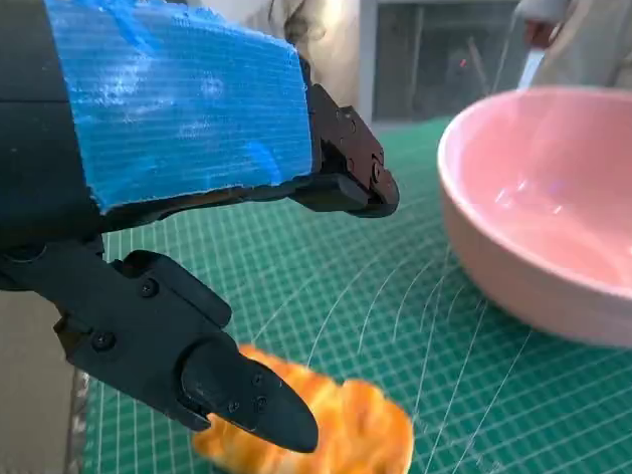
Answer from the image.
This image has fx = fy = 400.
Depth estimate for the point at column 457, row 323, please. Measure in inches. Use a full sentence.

The camera sees the point at column 457, row 323 at a depth of 10.2 in.

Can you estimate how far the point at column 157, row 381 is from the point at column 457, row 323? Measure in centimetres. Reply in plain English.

Straight-line distance, the point at column 457, row 323 to the point at column 157, row 381: 22.1 cm.

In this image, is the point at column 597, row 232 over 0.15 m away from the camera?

Yes.

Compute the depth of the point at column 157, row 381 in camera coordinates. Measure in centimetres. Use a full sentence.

The depth of the point at column 157, row 381 is 8.0 cm.

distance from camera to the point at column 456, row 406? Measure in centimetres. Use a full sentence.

Along the camera's viewing axis, the point at column 456, row 406 is 22.2 cm out.

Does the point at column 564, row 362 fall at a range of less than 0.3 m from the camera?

Yes.

